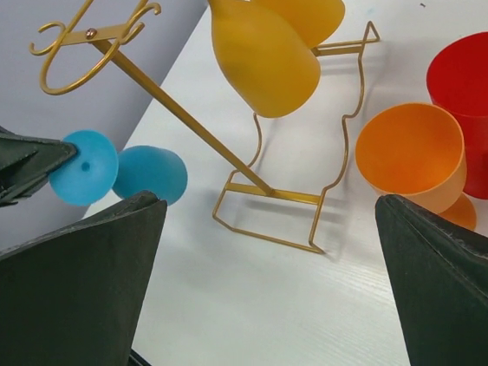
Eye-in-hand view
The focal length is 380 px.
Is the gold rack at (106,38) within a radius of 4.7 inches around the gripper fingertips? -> No.
